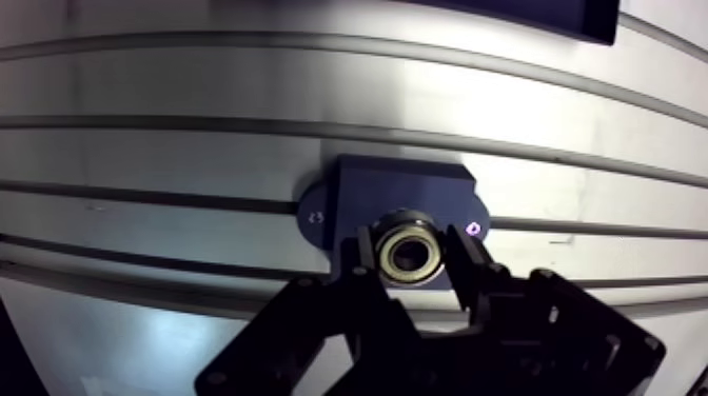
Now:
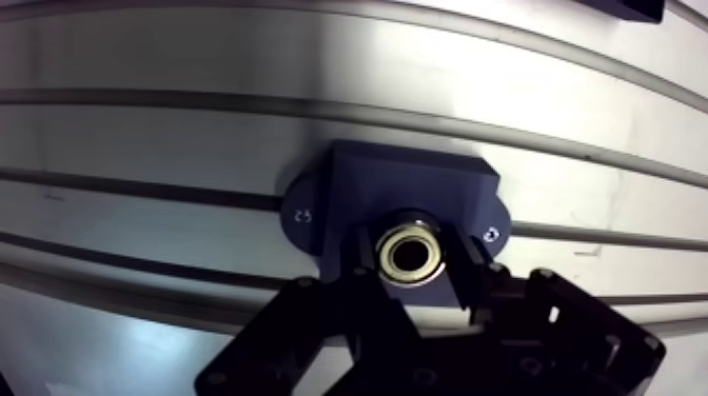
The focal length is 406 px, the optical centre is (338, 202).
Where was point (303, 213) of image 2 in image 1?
[316, 215]
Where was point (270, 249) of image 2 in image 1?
[287, 246]
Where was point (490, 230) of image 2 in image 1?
[472, 225]
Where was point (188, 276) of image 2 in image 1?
[216, 272]
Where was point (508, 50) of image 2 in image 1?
[482, 74]
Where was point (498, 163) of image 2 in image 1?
[476, 169]
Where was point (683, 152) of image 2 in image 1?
[646, 151]
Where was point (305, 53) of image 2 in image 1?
[313, 84]
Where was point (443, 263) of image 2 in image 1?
moved
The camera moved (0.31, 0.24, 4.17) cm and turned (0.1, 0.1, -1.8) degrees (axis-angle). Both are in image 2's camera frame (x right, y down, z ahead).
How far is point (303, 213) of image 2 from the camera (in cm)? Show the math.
Match in image 1: (316, 215)
Lens distortion: small
Corrected for the turn = (316, 215) rotated by (-0.1, -0.1, 1.8) degrees = (315, 215)
Parallax in x = 315 − 303 = 12 px
Pixels from centre = 315 − 338 = -23 px
Depth = (focal length × move right − pixels from centre × move ahead) ÷ parallax = (406 × 0.31 − (-23) × 4.17) ÷ 12 = (125.86 − (-95.91)) ÷ 12 = 221.77 ÷ 12 = 18.5 cm
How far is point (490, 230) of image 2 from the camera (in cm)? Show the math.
Match in image 1: (472, 225)
Lens distortion: too large to triangulate
Depth ≈ 20.3 cm
